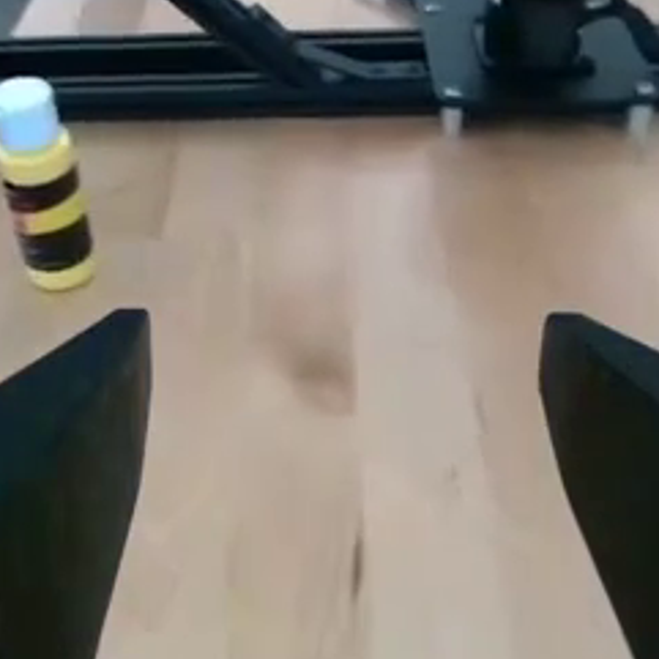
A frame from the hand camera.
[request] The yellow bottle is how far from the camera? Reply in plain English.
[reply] As far as I can tell, the yellow bottle is 378mm from the camera.
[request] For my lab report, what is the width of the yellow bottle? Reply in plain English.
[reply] The width across the yellow bottle works out to 32mm.
